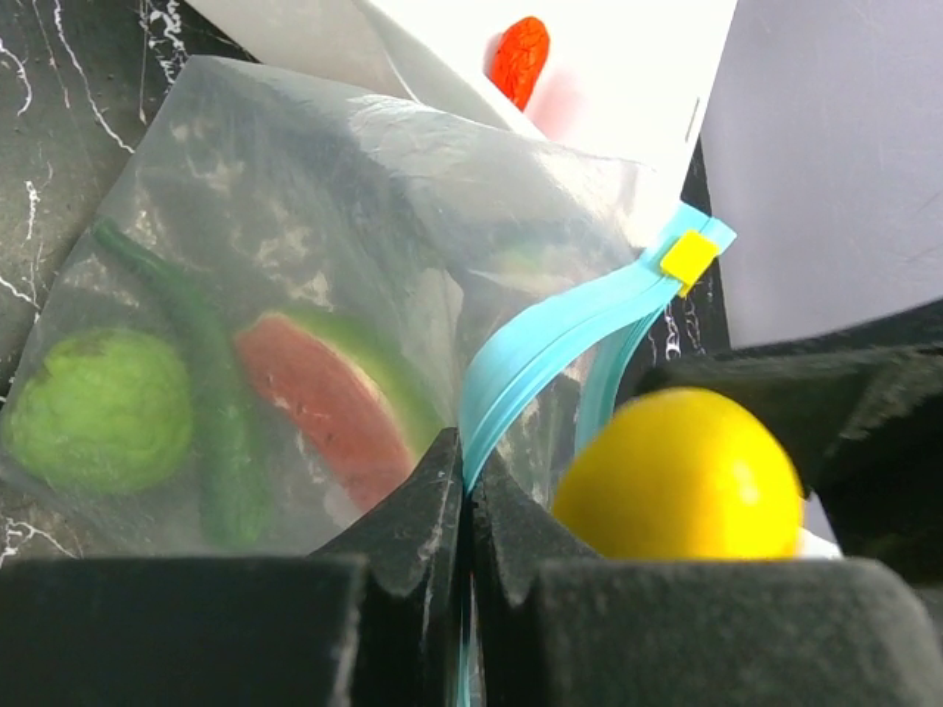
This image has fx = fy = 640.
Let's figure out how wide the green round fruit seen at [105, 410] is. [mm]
82

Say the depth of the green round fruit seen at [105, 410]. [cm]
29.1

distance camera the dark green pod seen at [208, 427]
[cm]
30.3

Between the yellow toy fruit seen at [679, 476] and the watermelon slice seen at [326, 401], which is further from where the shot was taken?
watermelon slice

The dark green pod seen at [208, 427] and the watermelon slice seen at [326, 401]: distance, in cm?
6.5

